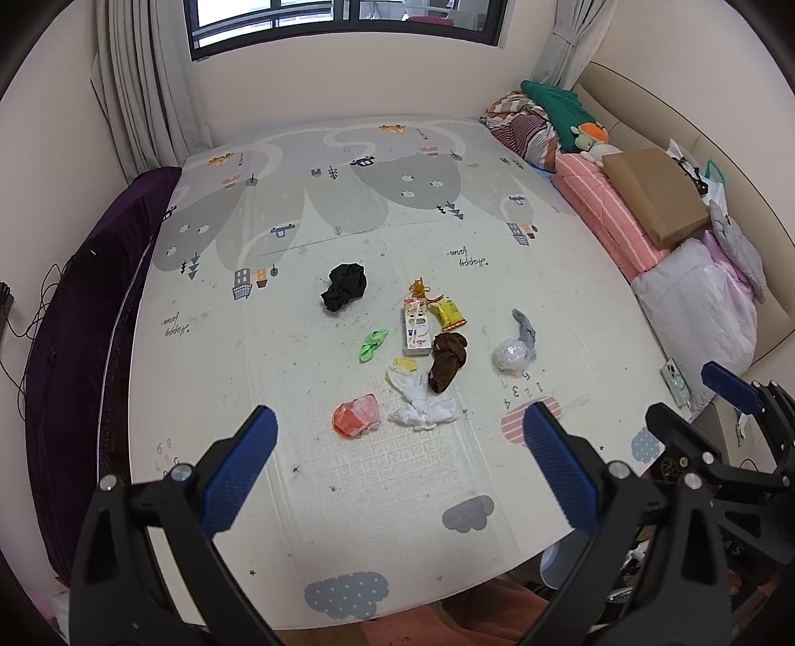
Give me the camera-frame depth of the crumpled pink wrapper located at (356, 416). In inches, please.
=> 20.3 in.
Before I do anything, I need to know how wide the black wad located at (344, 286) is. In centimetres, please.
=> 10.7 cm.
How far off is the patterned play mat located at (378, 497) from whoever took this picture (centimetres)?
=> 49.3 cm.
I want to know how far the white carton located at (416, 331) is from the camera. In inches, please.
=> 24.7 in.
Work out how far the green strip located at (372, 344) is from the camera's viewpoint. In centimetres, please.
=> 63.0 cm.
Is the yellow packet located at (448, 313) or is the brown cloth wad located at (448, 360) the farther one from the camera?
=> The yellow packet.
